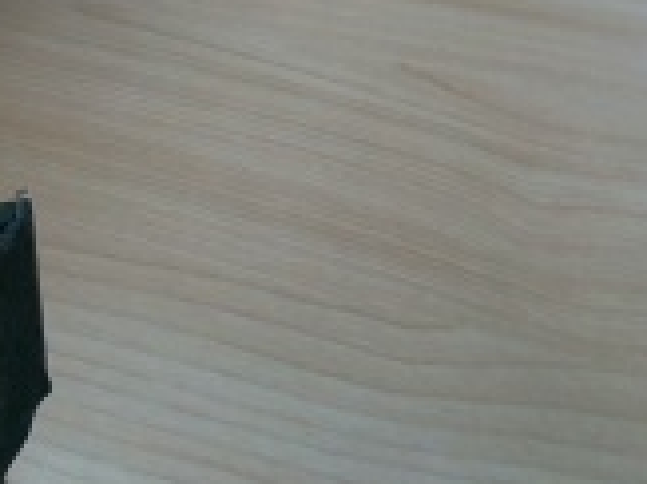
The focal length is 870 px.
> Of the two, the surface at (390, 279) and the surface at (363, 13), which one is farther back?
The surface at (363, 13).
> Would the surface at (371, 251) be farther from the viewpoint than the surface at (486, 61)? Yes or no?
No.
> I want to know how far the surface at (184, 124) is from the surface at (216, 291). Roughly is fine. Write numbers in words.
Six centimetres.
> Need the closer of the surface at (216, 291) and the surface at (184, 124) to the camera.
The surface at (216, 291).
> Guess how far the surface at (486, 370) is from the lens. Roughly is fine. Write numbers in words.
Twenty-two centimetres.
